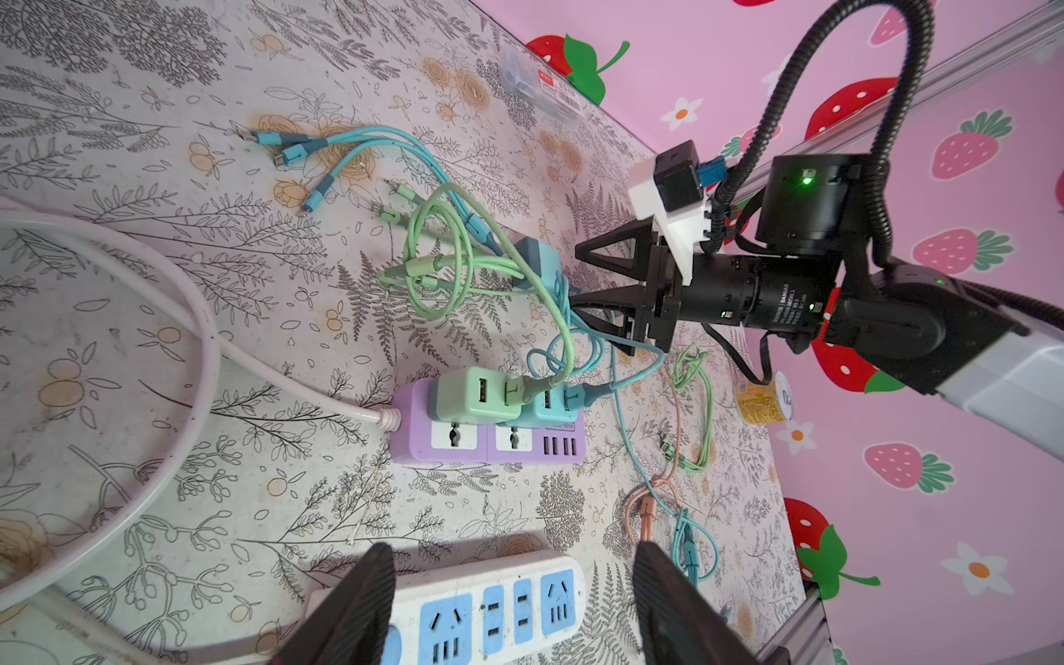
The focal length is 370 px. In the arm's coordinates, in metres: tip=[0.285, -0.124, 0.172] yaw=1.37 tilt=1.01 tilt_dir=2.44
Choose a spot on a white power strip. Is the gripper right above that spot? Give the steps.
White power strip: at (478, 610)
Where the gripper would land: (338, 532)
Gap right in the picture ≈ 0.082 m
Gap up in the picture ≈ -0.042 m
Picture right, in the arm's axes = (cos(yaw), sin(yaw)) = (cos(1.37), sin(1.37)) = (0.199, 0.980)
Picture up, in the arm's axes = (-sin(yaw), cos(yaw)) = (-0.980, 0.199)
Move = gap right × picture right + gap up × picture up = 0.082 × (0.199, 0.980) + (-0.042) × (-0.980, 0.199) = (0.057, 0.072) m
Target = tip + move = (0.285, -0.124) + (0.057, 0.072) = (0.342, -0.052) m
Length of the move = √(0.057² + 0.072²) = 0.092 m
Lined up (within 0.02 m)? 0.092 ≥ 0.02, so no
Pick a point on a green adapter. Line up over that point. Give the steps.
Green adapter: at (469, 394)
Where the gripper would land: (338, 532)
Gap right in the picture ≈ 0.038 m
Gap up in the picture ≈ 0.066 m
Picture right, in the arm's axes = (cos(yaw), sin(yaw)) = (cos(1.37), sin(1.37)) = (0.199, 0.980)
Picture up, in the arm's axes = (-sin(yaw), cos(yaw)) = (-0.980, 0.199)
Move = gap right × picture right + gap up × picture up = 0.038 × (0.199, 0.980) + 0.066 × (-0.980, 0.199) = (-0.057, 0.050) m
Target = tip + move = (0.285, -0.124) + (-0.057, 0.050) = (0.228, -0.074) m
Length of the move = √((-0.057)² + 0.050²) = 0.076 m
Lined up to begin with (within 0.02 m)? 0.076 ≥ 0.02, so no
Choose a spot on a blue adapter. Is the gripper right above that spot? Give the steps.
Blue adapter: at (547, 406)
Where the gripper would land: (338, 532)
Gap right in the picture ≈ 0.097 m
Gap up in the picture ≈ 0.069 m
Picture right, in the arm's axes = (cos(yaw), sin(yaw)) = (cos(1.37), sin(1.37)) = (0.199, 0.980)
Picture up, in the arm's axes = (-sin(yaw), cos(yaw)) = (-0.980, 0.199)
Move = gap right × picture right + gap up × picture up = 0.097 × (0.199, 0.980) + 0.069 × (-0.980, 0.199) = (-0.048, 0.109) m
Target = tip + move = (0.285, -0.124) + (-0.048, 0.109) = (0.237, -0.015) m
Length of the move = √((-0.048)² + 0.109²) = 0.119 m
Lined up (within 0.02 m)? 0.119 ≥ 0.02, so no
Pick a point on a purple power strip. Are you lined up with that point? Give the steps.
Purple power strip: at (489, 444)
Where the gripper would land: (338, 532)
Gap right in the picture ≈ 0.083 m
Gap up in the picture ≈ 0.050 m
Picture right, in the arm's axes = (cos(yaw), sin(yaw)) = (cos(1.37), sin(1.37)) = (0.199, 0.980)
Picture up, in the arm's axes = (-sin(yaw), cos(yaw)) = (-0.980, 0.199)
Move = gap right × picture right + gap up × picture up = 0.083 × (0.199, 0.980) + 0.050 × (-0.980, 0.199) = (-0.032, 0.091) m
Target = tip + move = (0.285, -0.124) + (-0.032, 0.091) = (0.253, -0.033) m
Length of the move = √((-0.032)² + 0.091²) = 0.096 m
Lined up (within 0.02 m)? 0.096 ≥ 0.02, so no
